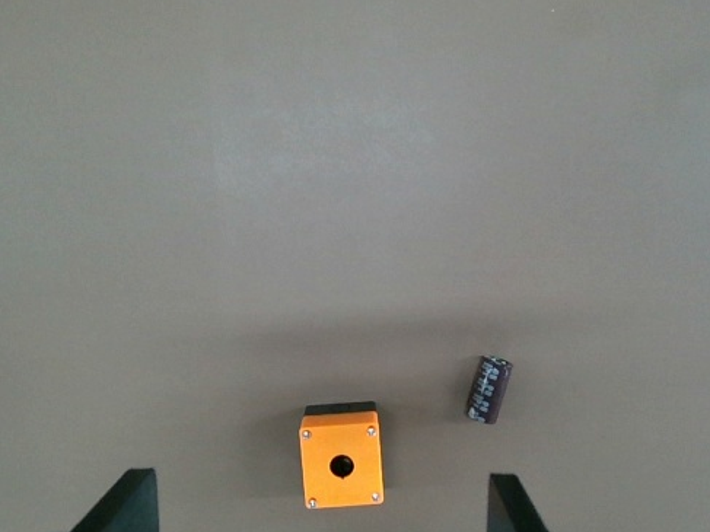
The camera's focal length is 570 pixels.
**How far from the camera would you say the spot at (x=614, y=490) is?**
About 57.3cm from the camera.

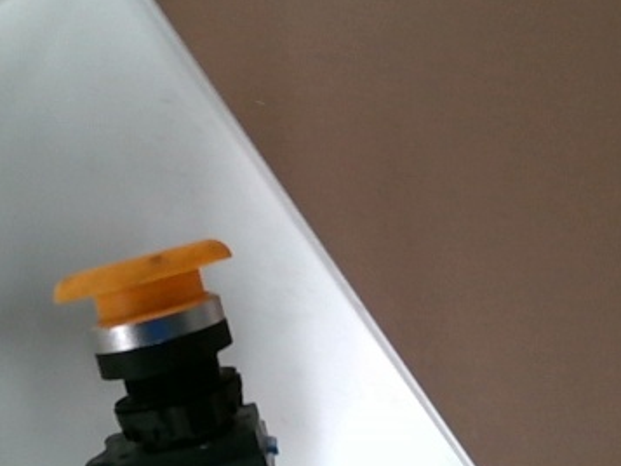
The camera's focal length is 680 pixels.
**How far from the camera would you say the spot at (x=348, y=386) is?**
About 24.8cm from the camera.

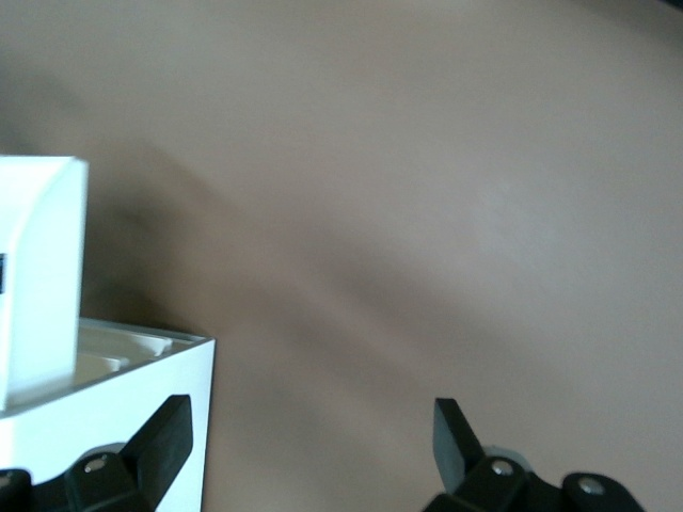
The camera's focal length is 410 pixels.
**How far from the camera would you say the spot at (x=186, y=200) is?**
About 55.9cm from the camera.

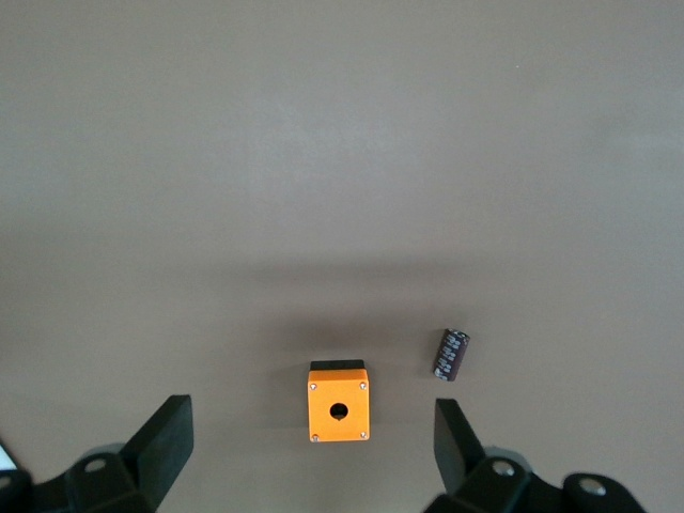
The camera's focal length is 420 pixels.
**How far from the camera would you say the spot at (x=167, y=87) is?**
About 48.8cm from the camera.

